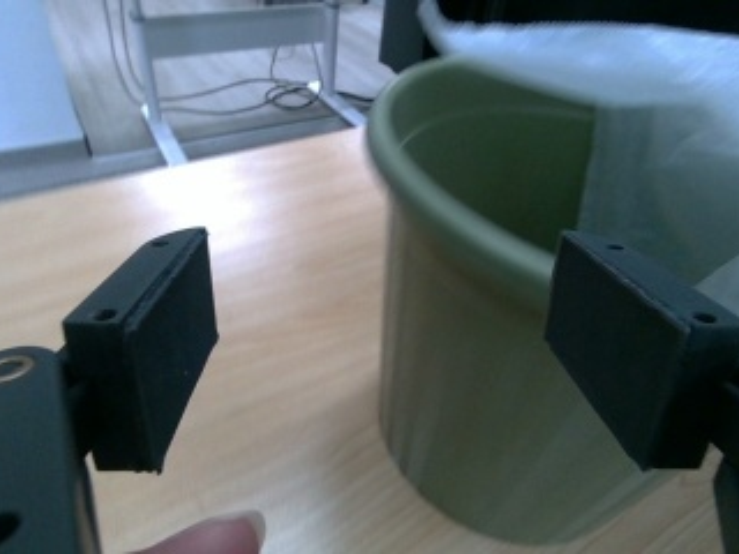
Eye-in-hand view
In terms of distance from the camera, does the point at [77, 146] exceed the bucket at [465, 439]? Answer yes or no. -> yes
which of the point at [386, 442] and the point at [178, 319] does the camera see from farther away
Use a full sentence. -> Looking at the point at [386, 442] and the point at [178, 319], the one further back is the point at [386, 442].
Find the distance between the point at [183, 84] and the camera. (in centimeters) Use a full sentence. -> Along the camera's viewing axis, the point at [183, 84] is 217.8 centimetres out.
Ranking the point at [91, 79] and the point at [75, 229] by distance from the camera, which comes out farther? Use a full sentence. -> Comparing the point at [75, 229] and the point at [91, 79], the more distant object is the point at [91, 79].
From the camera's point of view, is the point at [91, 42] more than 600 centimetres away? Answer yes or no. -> no
